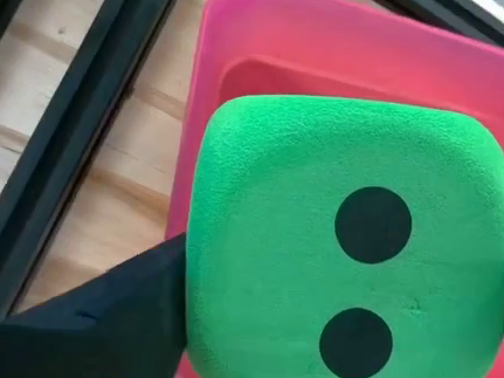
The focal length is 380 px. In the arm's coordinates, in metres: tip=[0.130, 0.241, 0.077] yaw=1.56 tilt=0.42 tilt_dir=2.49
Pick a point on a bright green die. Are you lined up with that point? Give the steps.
Bright green die: pixel (353, 252)
Going straight down, the gripper lands at: (344, 239)
Gap right in the picture ≈ -0.007 m, after correcting for the viewing angle (in raw pixels, the point is right of the landing spot)
Gap up in the picture ≈ 0.002 m
Picture right, in the arm's axes = (cos(yaw), sin(yaw)) = (cos(1.56), sin(1.56)) = (0.011, 1.000)
Picture up, in the arm's axes = (-sin(yaw), cos(yaw)) = (-1.000, 0.011)
Move = gap right × picture right + gap up × picture up = -0.007 × (0.011, 1.000) + 0.002 × (-1.000, 0.011) = (-0.002, -0.007) m
New position = tip + move = (0.130, 0.241) + (-0.002, -0.007) = (0.128, 0.234) m
Length of the move = √((-0.002)² + (-0.007)²) = 0.007 m
Lined up (within 0.02 m)? 0.007 < 0.02, so yes
